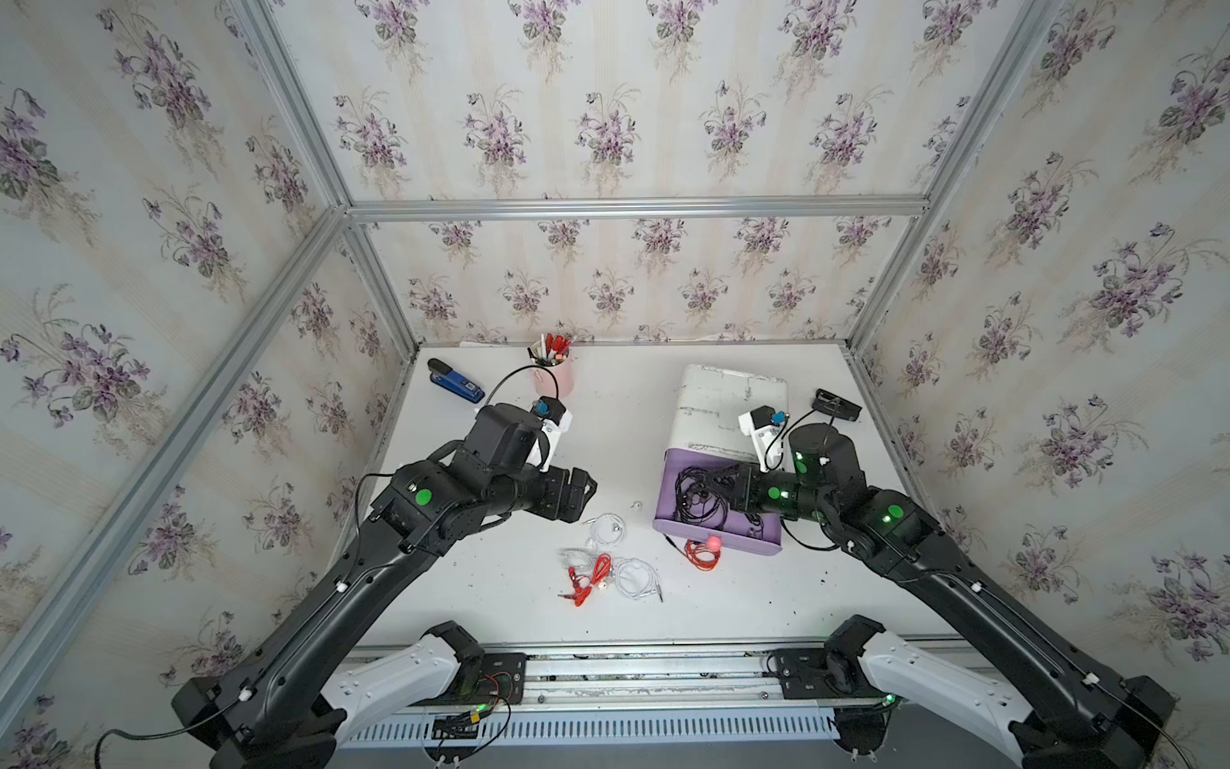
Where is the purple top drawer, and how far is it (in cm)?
(686, 505), 77.0 cm
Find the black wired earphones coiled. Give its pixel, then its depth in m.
(754, 519), 0.767 m
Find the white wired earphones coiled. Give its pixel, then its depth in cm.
(635, 577), 85.2 cm
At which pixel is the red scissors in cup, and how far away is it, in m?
(558, 344), 1.062 m
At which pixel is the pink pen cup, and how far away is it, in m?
(564, 372), 1.051 m
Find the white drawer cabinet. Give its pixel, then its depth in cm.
(710, 402), 82.4 cm
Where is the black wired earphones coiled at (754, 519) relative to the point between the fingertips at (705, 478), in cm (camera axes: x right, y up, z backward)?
9.0, -7.7, -5.0
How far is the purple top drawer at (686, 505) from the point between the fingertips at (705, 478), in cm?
7.9
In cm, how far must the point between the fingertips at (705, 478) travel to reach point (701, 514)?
5.5
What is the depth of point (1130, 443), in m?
0.627
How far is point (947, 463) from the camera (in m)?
0.954
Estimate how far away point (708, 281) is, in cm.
114.4
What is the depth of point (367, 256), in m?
1.025
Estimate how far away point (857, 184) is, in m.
0.958
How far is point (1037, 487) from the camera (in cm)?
76.0
